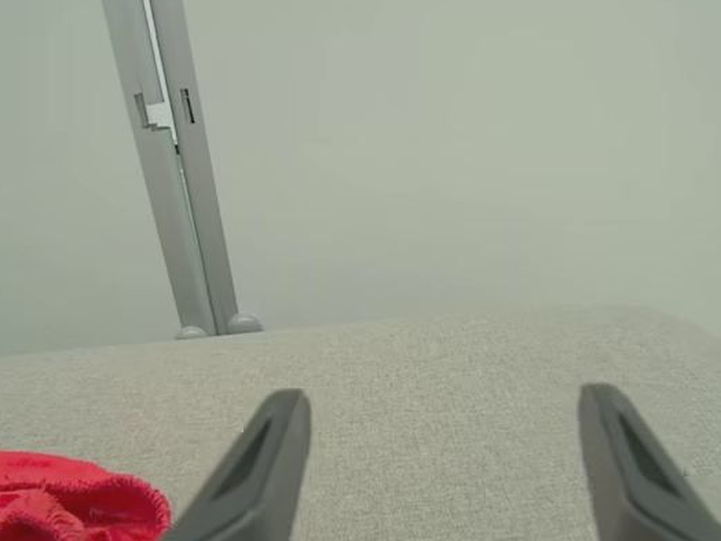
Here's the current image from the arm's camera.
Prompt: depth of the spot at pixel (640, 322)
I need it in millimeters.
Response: 479 millimetres

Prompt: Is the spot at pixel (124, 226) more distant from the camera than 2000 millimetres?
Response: no

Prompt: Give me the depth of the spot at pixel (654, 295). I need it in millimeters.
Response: 829 millimetres

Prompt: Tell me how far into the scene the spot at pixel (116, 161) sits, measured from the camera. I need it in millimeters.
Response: 731 millimetres

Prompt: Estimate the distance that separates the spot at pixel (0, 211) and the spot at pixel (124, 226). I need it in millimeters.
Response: 122 millimetres

